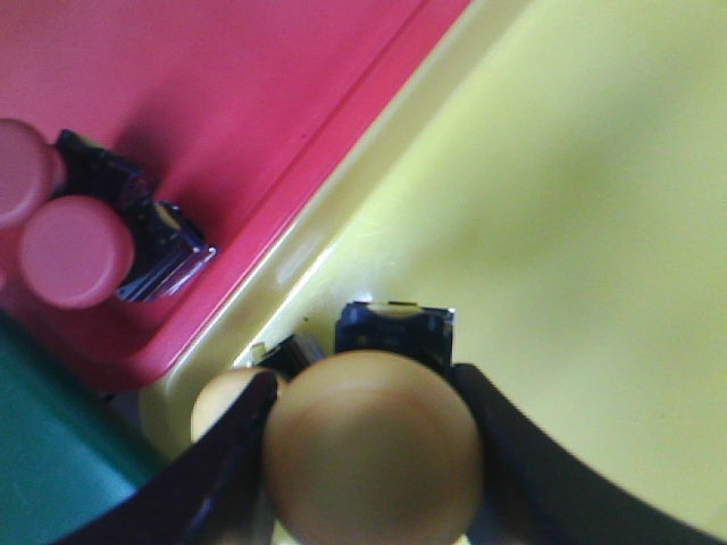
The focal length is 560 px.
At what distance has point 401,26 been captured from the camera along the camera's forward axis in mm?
253

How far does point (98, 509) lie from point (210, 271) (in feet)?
0.312

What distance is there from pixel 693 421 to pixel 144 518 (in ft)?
0.796

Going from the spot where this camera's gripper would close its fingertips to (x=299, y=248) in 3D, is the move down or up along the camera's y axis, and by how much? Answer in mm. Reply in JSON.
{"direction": "up", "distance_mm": 37}

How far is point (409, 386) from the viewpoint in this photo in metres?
0.093

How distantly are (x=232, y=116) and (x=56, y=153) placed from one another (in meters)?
0.084

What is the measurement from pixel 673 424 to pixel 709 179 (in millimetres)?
105

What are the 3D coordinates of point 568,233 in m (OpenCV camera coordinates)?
(0.091, -0.011, 0.246)

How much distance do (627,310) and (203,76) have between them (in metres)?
0.219

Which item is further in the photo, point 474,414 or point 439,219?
point 439,219

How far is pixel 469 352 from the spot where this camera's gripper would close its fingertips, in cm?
14.2

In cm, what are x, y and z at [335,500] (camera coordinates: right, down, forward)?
(-0.4, 3.8, 8.9)

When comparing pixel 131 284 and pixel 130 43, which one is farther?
pixel 130 43

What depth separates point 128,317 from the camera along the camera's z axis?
26.7 cm

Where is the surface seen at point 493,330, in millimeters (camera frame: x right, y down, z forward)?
(59, 32, 250)

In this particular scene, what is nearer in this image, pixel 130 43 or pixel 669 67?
pixel 669 67

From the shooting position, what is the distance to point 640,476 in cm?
24.1

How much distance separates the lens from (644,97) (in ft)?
0.796

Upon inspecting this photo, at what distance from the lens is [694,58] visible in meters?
0.240

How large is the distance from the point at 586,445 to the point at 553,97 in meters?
0.153

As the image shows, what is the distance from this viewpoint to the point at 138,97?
0.269 m

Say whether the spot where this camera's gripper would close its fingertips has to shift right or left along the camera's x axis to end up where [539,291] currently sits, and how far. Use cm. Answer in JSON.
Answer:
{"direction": "right", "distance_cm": 7.6}

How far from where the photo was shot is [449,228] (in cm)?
25.3

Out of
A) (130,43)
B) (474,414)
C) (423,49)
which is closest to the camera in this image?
(474,414)

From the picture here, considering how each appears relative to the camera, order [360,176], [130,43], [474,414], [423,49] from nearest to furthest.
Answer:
[474,414] < [423,49] < [360,176] < [130,43]

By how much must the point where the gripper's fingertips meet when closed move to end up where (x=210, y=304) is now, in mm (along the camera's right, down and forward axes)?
(-65, -13, 117)

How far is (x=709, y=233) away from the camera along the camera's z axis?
0.239m
